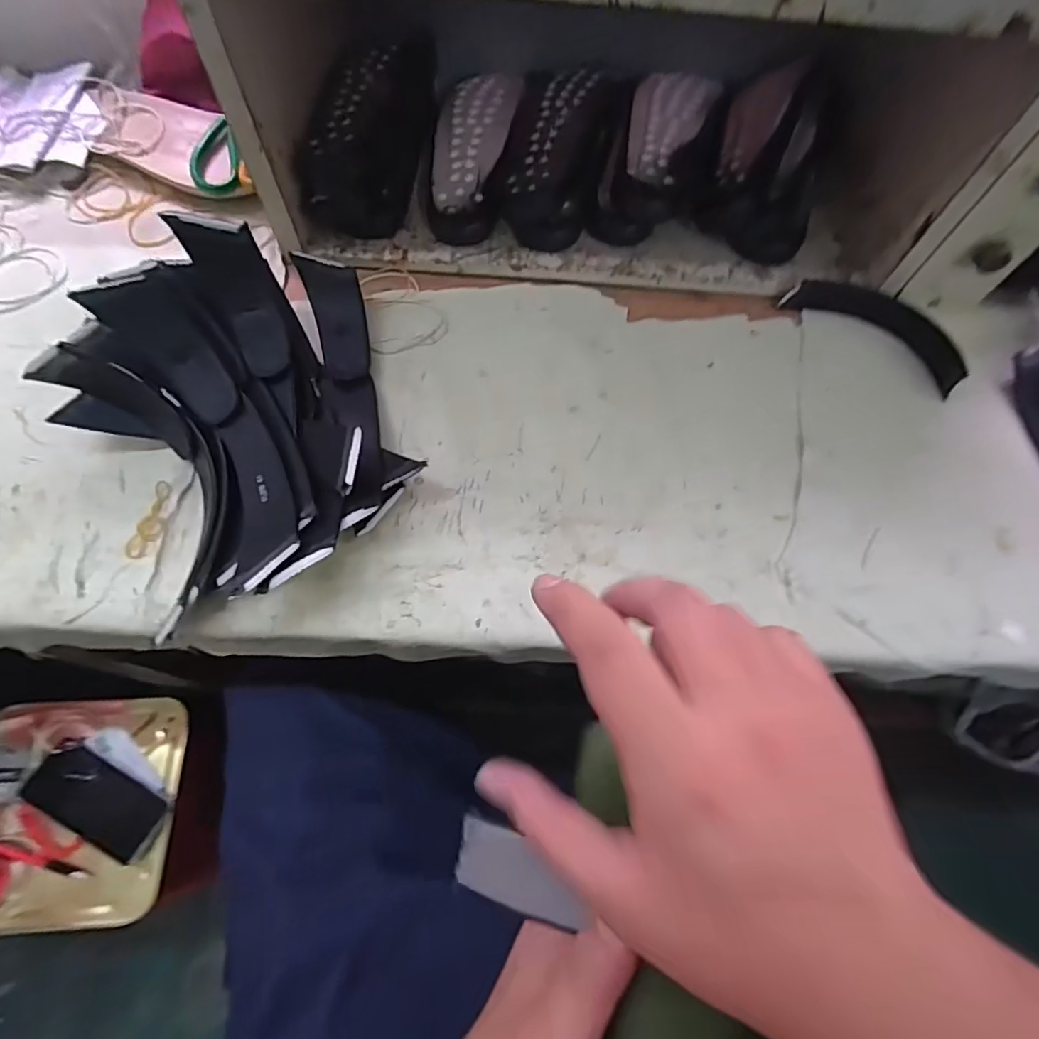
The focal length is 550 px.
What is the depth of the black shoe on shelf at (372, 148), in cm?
53.6
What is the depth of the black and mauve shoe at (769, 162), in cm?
54.9
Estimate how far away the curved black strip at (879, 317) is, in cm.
50.8
